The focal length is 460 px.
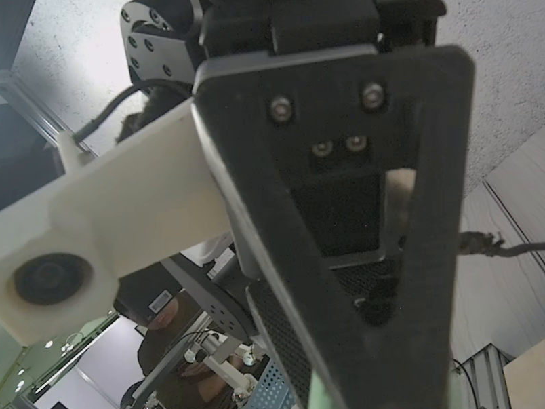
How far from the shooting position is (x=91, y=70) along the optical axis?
0.77 metres

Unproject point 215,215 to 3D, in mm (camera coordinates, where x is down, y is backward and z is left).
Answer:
(4, -155, 18)

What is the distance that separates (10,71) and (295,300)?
878mm

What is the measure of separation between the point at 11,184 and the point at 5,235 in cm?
1.5

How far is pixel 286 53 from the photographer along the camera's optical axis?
104mm

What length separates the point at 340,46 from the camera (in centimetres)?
10.4

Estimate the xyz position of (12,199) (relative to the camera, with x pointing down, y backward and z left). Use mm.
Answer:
(-1, -137, 73)

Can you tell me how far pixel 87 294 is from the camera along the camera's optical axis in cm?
14.6

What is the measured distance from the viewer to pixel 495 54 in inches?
23.93

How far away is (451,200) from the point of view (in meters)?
0.08

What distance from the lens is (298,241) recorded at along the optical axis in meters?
0.08

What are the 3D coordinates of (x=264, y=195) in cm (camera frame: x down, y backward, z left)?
(-0.1, -8.6, 0.1)

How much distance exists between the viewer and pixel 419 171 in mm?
83

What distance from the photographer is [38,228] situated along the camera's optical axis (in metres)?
0.13
